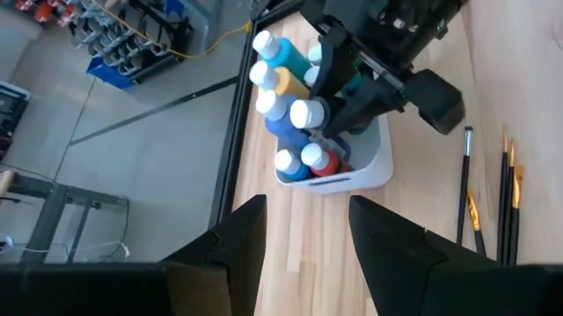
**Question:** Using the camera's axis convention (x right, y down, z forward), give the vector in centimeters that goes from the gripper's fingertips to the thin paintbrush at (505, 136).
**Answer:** (23.2, -4.5, 19.8)

